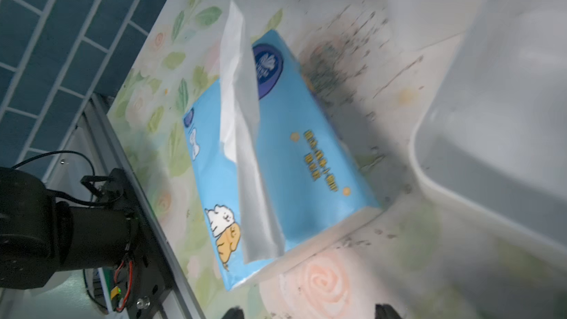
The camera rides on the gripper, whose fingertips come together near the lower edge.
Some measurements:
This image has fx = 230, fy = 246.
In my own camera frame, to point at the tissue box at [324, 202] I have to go up.
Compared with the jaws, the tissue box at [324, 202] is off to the right.
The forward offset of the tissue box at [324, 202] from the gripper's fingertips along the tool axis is 2 in.
